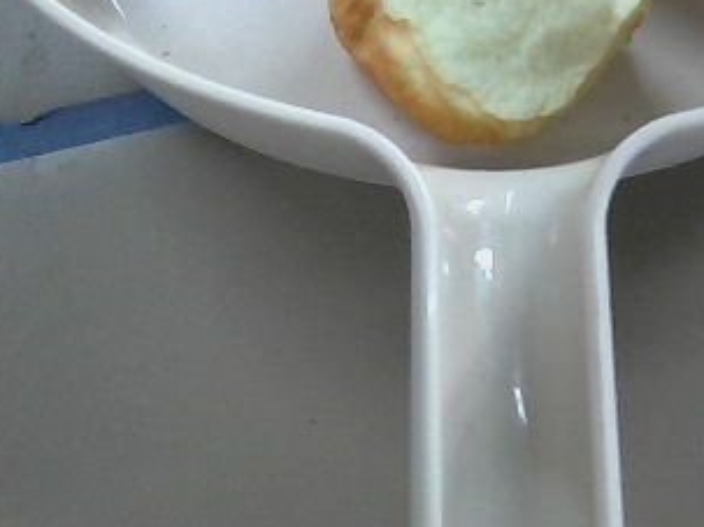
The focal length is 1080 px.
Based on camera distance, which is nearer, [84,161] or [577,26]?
[577,26]

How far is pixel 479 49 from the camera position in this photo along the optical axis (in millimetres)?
236

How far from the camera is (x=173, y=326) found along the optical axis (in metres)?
0.256

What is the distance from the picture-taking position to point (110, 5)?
0.261 m

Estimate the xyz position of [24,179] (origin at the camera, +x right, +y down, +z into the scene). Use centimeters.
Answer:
(-7.7, -1.9, 26.4)

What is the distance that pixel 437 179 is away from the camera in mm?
169

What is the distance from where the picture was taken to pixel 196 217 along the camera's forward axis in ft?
0.856

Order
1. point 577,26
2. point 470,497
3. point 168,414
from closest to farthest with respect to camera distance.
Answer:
point 470,497 → point 577,26 → point 168,414

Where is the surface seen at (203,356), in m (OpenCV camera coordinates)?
(-0.035, 0.022, 0.255)

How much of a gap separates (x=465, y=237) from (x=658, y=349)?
105 mm

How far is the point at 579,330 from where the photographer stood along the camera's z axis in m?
0.154

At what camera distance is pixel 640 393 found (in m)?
0.249

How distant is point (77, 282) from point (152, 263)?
1.8 centimetres

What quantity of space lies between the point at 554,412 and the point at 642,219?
0.381ft

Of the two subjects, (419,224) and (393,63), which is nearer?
(419,224)

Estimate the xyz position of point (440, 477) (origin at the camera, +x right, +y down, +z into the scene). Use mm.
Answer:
(12, 30, 149)

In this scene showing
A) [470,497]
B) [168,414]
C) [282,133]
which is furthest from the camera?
[168,414]

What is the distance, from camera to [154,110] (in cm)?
26.6

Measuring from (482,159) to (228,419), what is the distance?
0.083 metres

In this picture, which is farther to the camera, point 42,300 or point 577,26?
point 42,300

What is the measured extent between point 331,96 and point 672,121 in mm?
101

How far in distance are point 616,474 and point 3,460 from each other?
0.522 feet

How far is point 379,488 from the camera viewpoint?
0.247 m
